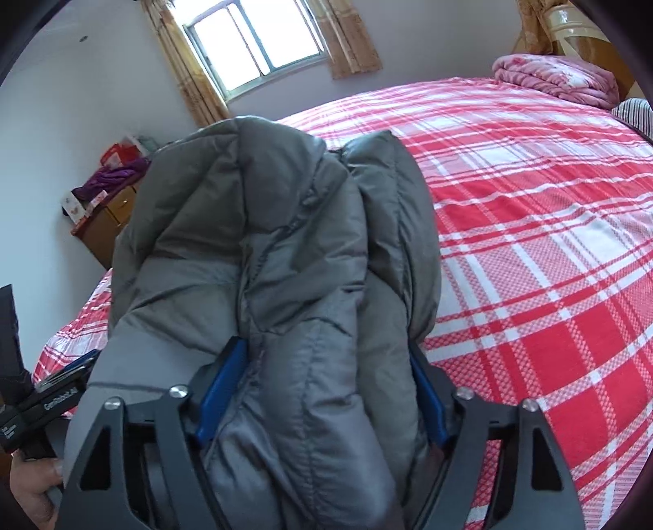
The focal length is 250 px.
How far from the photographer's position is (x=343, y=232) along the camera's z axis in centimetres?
10.6

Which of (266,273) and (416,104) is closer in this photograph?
(266,273)

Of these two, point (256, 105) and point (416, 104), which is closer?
point (416, 104)

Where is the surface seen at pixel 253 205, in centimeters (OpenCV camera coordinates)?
(-3.2, -3.6, 11.6)

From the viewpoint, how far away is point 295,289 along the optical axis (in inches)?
4.11

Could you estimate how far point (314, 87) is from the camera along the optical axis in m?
1.578

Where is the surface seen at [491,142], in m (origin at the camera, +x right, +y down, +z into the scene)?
(0.226, -0.178, 0.234)

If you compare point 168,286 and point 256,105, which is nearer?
point 168,286

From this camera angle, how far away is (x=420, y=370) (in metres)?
0.087

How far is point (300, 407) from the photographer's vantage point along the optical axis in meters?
0.074

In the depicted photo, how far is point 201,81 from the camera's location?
4.633 ft

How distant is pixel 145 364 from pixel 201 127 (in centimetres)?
230.8

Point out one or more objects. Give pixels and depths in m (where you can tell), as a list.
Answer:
- grey puffer jacket (286, 261): 0.113 m
- plaid bed (551, 253)
- window (253, 49)

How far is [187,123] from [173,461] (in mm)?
2522

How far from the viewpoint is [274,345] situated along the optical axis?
0.097 m

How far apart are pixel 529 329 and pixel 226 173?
6.90 inches

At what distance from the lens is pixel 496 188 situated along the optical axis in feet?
0.574

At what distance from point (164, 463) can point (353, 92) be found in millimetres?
2186
